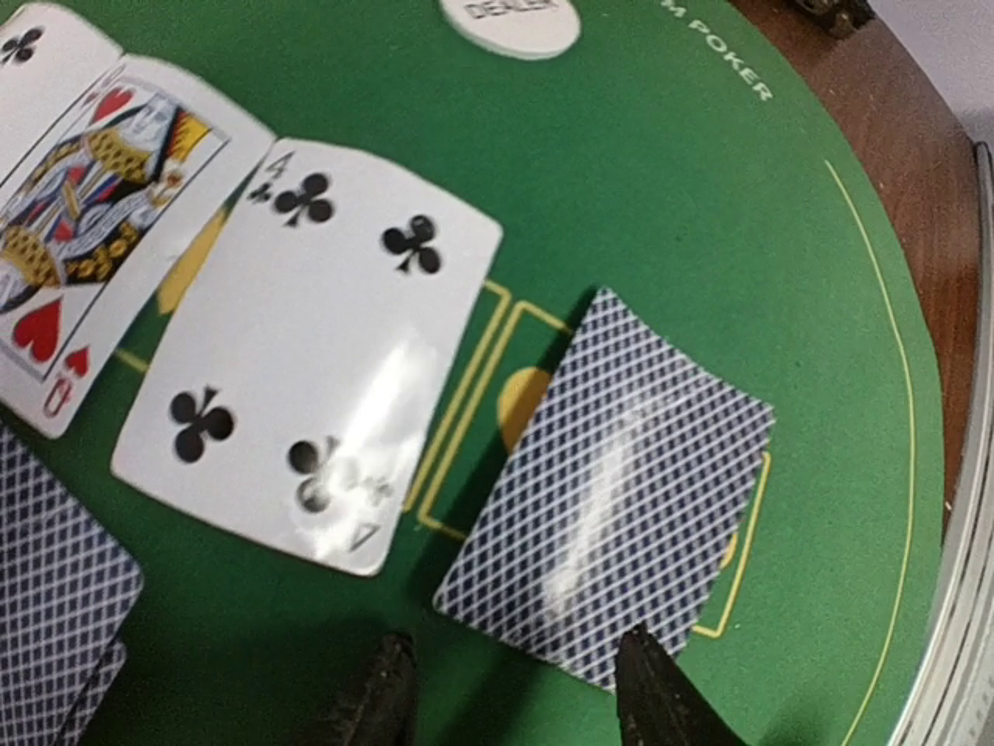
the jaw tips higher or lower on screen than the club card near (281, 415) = lower
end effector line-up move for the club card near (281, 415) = 5 centimetres left, 4 centimetres up
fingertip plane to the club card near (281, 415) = 2 centimetres
